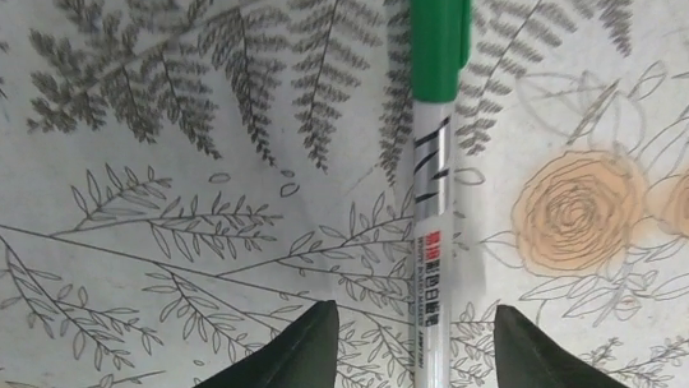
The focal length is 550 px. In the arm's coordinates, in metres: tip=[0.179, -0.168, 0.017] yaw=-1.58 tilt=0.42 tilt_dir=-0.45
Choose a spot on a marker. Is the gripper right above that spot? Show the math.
Marker: at (433, 116)
Spot straight below the gripper: (414, 301)
Error right in the image: about 0.005 m
Error up in the image: about 0.053 m
Image right, in the arm's axes = (cos(yaw), sin(yaw)) = (cos(-1.58), sin(-1.58)) = (-0.009, -1.000)
Image up, in the arm's axes = (-sin(yaw), cos(yaw)) = (1.000, -0.009)
Move = error right * image right + error up * image up = 0.005 * (-0.009, -1.000) + 0.053 * (1.000, -0.009) = (0.053, -0.005) m
Goal = tip + move = (0.179, -0.168) + (0.053, -0.005) = (0.232, -0.173) m
Length of the move = sqrt(0.053^2 + (-0.005)^2) = 0.053 m
Lined up (within 0.02 m)? 0.053 >= 0.02, so no
